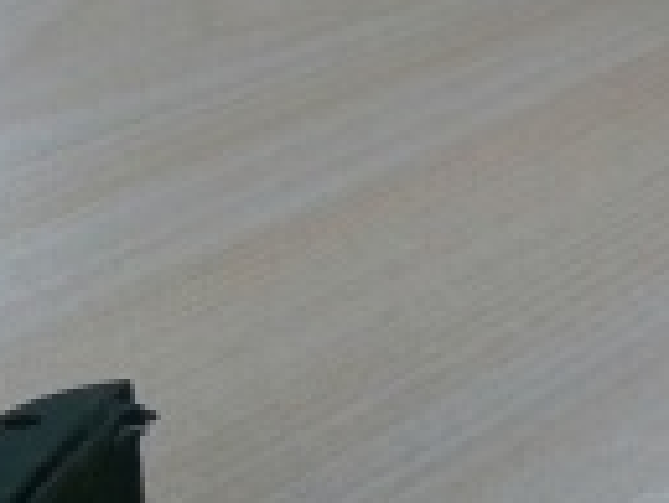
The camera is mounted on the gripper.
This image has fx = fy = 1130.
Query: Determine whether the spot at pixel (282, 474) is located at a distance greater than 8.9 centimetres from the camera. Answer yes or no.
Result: yes
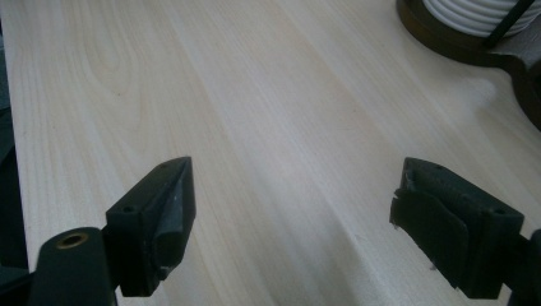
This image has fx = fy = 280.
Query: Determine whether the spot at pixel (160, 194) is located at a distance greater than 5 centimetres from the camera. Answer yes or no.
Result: yes
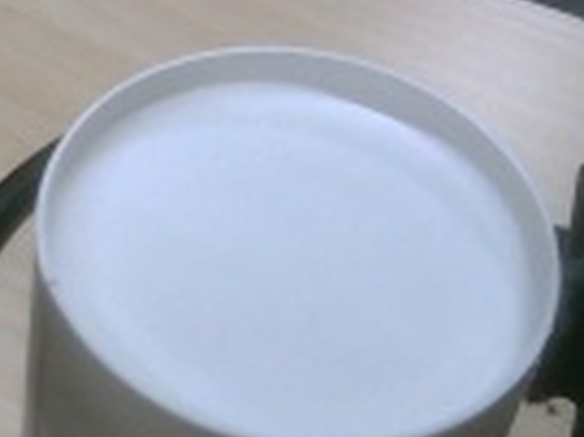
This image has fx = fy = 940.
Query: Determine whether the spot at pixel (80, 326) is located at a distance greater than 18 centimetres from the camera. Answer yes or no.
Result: no
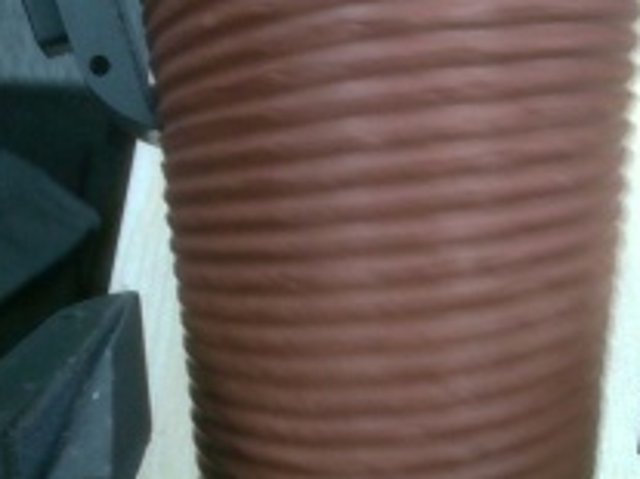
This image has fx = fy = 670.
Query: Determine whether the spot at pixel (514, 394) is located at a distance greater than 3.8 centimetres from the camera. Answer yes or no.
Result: yes
